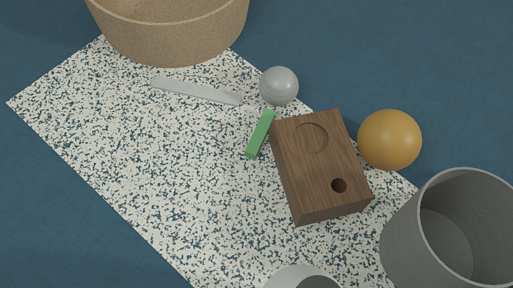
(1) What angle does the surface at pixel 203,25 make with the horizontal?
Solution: 88 deg
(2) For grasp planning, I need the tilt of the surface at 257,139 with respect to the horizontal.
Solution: 1 deg
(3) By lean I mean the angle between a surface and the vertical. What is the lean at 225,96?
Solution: 90 deg
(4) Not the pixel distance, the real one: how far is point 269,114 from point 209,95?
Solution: 78 millimeters
